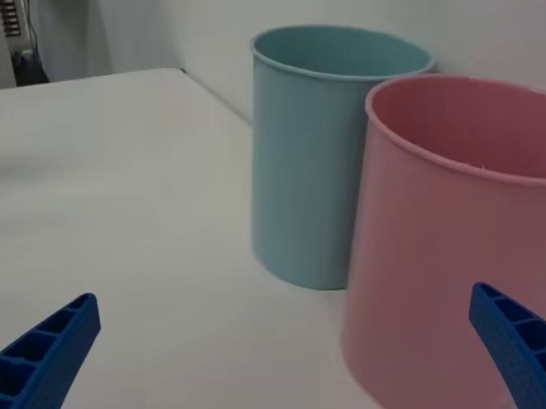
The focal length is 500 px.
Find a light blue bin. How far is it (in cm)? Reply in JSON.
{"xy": [309, 99], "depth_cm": 39.3}
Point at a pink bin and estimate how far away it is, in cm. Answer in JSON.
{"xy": [444, 186], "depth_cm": 27.6}
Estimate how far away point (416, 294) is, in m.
0.321
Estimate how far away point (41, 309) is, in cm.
44.6
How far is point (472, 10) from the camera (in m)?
0.421
